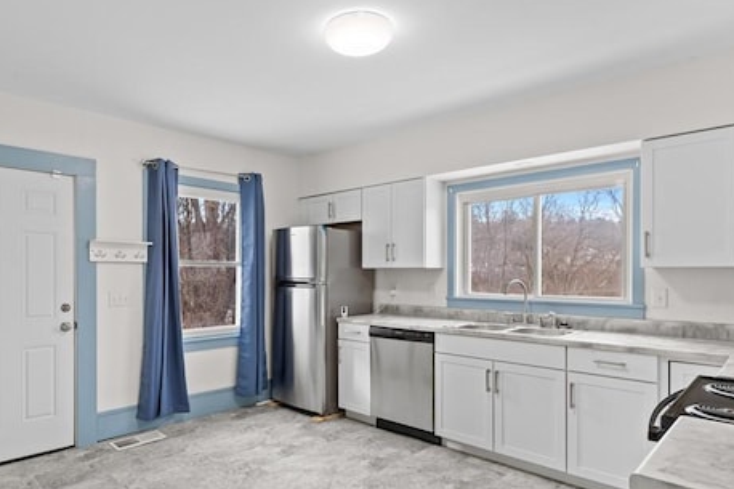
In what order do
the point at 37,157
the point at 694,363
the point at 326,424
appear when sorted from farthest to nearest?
1. the point at 326,424
2. the point at 37,157
3. the point at 694,363

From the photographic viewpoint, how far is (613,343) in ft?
9.76

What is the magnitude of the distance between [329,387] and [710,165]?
3.12 meters

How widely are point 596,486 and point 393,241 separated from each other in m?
2.36

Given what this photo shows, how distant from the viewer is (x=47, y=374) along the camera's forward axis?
336 cm

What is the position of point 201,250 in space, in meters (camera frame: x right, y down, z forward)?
(-1.51, 0.06, 4.48)

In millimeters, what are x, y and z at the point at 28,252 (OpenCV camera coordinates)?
(-2342, 52, 3302)

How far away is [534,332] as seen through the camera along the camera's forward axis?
11.9ft

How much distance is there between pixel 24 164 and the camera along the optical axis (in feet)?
10.9

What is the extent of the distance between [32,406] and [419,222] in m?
3.23

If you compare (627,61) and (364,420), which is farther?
(364,420)

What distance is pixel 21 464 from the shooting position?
3114 millimetres

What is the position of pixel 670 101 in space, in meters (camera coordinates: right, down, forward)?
(1.76, -0.82, 3.24)

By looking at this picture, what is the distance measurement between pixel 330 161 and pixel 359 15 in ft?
8.91

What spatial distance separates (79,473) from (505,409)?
280 centimetres

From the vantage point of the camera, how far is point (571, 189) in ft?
12.9

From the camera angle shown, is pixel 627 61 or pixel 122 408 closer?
pixel 627 61

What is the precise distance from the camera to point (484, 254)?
4.39 metres

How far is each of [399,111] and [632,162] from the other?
1.62 metres

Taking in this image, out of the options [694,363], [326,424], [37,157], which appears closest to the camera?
[694,363]

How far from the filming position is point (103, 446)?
3.49 meters

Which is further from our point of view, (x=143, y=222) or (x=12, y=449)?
(x=143, y=222)

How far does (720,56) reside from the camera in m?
3.09
